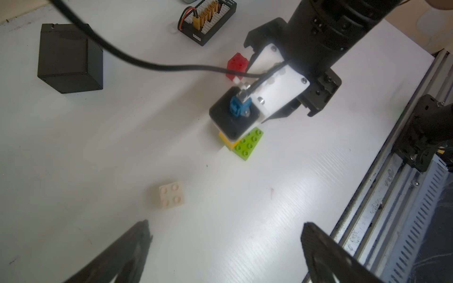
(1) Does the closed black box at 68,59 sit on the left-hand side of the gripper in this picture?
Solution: Yes
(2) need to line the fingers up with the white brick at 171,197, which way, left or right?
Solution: Left, judging by the image.
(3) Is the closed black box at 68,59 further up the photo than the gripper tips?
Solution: Yes.
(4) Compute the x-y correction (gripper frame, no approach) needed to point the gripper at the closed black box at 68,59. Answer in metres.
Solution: The gripper should go 0.252m left and 0.082m up.
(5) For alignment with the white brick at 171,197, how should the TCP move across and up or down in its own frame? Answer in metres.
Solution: Move 0.075m left and 0.079m down.
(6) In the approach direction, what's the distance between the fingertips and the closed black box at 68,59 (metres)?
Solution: Close to 0.219m.
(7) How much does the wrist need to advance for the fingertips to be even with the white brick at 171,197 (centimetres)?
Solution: Roughly 10.2cm ahead of the tips.
